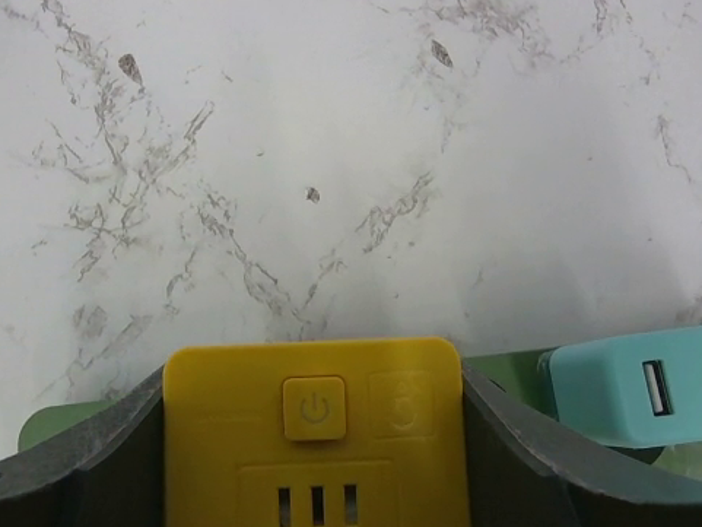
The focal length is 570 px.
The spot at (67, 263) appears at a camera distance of 21.3cm.
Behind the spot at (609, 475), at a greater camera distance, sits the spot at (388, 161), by 15.2cm.
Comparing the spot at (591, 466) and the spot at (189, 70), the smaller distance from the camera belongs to the spot at (591, 466).
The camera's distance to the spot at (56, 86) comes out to 23.2cm.
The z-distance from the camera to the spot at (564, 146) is 23.0cm.
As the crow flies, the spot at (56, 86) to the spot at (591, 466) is 24.0cm.
